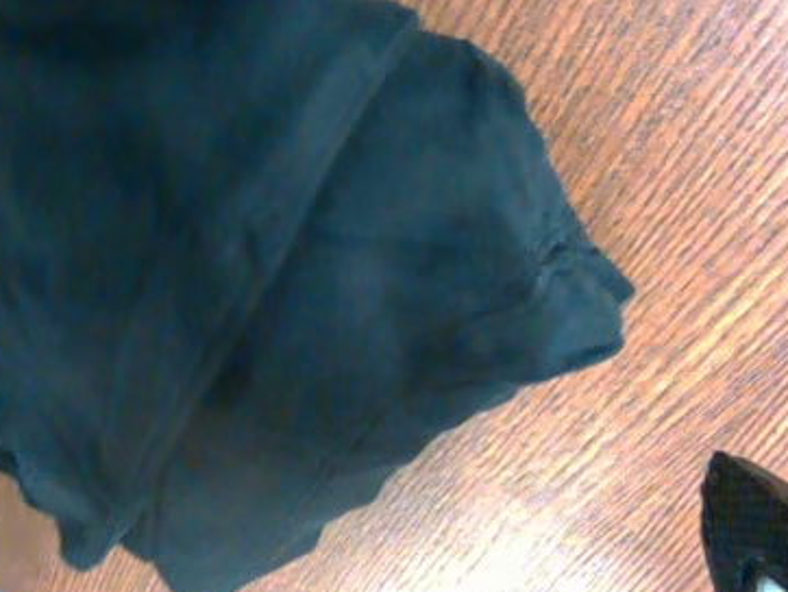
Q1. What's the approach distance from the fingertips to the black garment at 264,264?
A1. 5.0 cm

